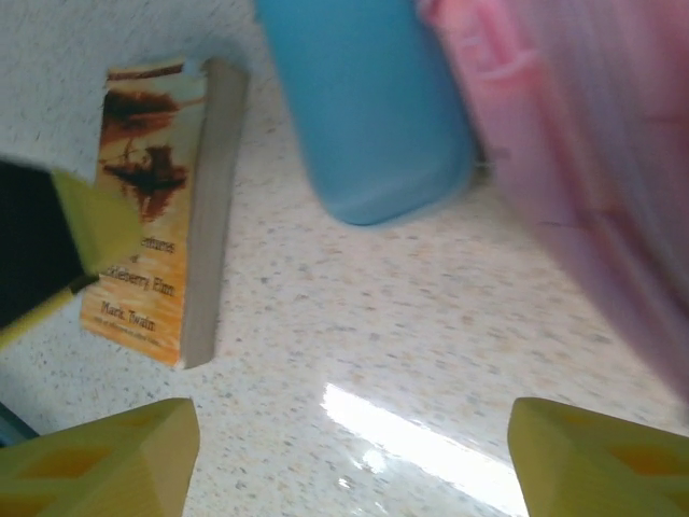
Give the vector from the gripper fingertips to the book in centimetres, in the camera frame with x forward, y left, z up. -> (15.2, 10.8, 6.2)
